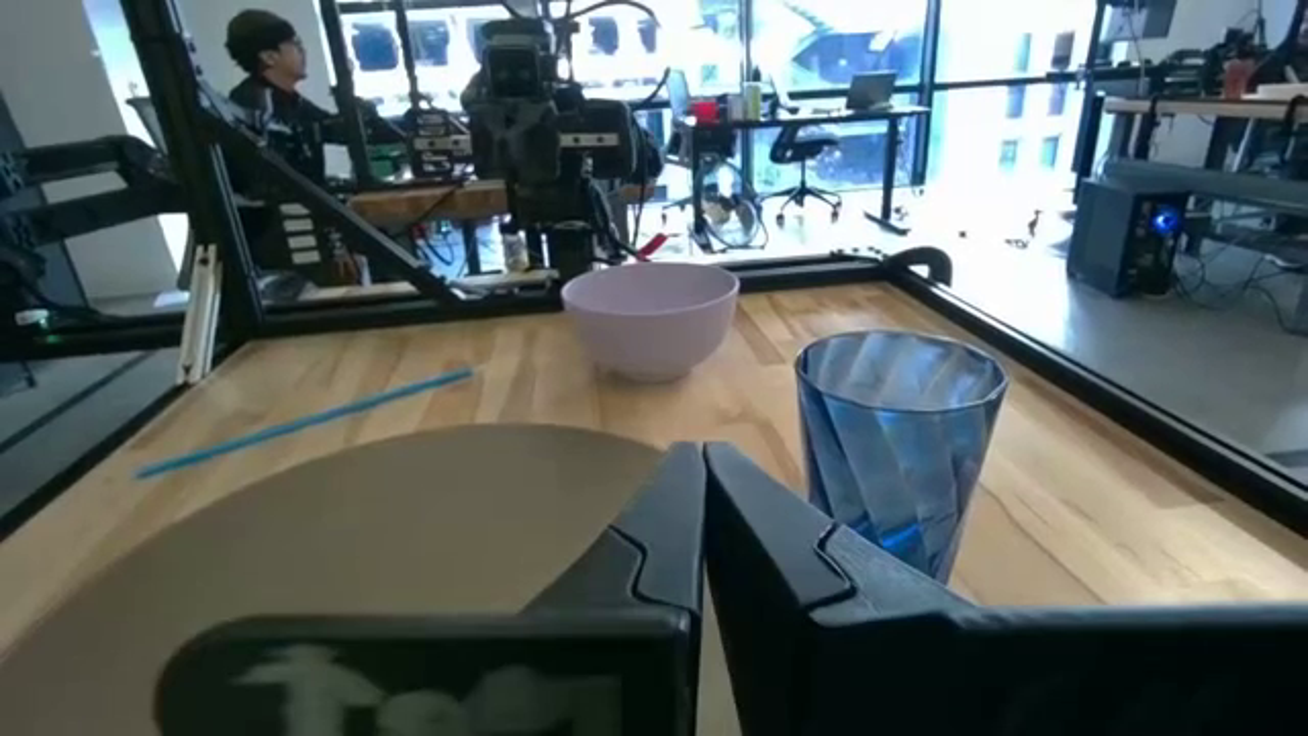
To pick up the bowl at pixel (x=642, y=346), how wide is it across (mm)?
124
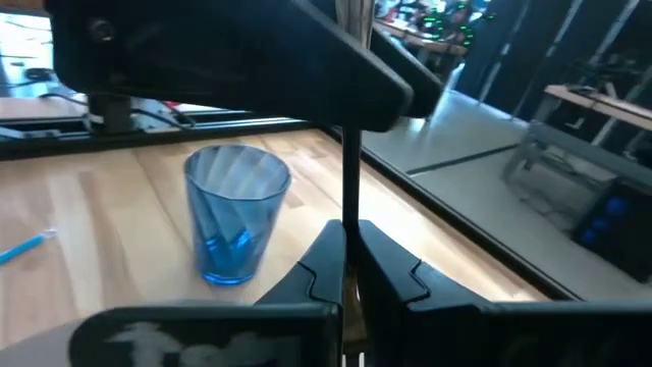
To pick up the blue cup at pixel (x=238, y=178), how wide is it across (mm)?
75
